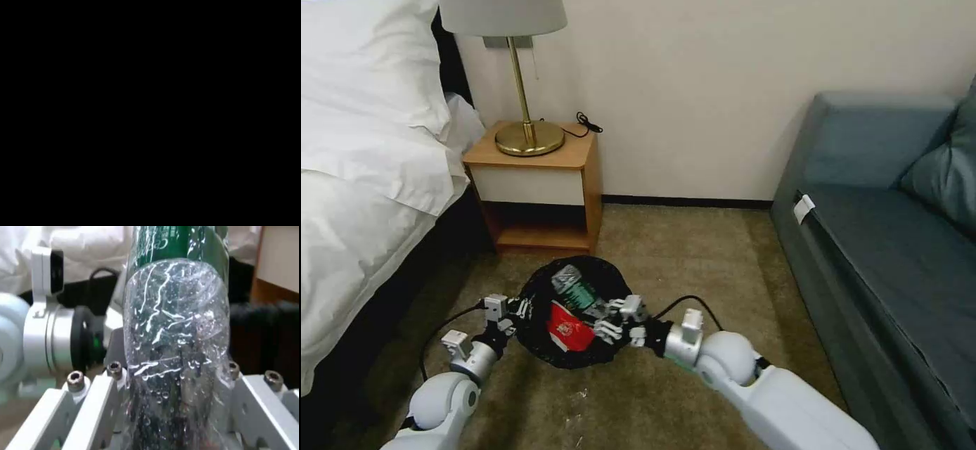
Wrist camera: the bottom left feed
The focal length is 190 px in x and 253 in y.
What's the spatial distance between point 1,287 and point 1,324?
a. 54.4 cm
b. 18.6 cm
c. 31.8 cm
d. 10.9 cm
c
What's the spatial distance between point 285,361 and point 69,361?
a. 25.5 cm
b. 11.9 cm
a
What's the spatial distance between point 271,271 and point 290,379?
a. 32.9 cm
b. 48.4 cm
b
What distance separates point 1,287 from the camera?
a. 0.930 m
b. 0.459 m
b
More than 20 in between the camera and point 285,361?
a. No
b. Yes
a
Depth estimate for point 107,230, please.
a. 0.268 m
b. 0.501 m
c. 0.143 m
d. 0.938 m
b
